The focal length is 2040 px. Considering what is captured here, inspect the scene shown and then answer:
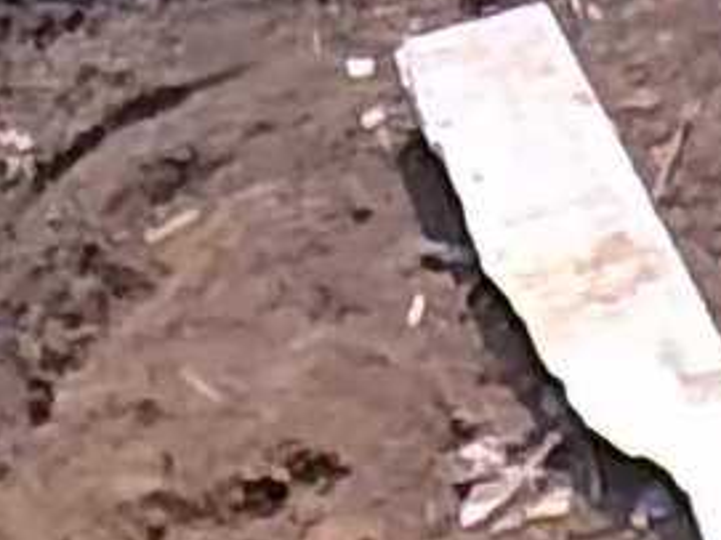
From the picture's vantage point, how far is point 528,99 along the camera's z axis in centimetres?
102.9

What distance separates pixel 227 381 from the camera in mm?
1001

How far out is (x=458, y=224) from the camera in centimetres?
100.9

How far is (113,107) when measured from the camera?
1168mm

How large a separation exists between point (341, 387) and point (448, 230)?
10.2cm

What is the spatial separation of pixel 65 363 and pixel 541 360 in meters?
0.267

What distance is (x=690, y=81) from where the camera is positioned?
1.046m

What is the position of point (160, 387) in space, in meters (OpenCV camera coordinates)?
(-0.100, 0.058, 1.018)

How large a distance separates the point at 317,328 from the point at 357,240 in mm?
57

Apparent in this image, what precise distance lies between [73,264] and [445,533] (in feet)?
0.966

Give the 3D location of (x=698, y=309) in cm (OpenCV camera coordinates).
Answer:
(15.5, 1.8, 93.8)

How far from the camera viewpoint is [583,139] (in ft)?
3.314

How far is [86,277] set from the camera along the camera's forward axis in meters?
1.094

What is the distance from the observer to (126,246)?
3.592 ft

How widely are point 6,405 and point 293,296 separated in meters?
0.169

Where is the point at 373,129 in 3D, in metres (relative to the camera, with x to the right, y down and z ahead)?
(0.007, -0.074, 1.077)

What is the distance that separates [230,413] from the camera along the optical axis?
98.8cm

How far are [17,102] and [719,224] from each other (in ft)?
1.471
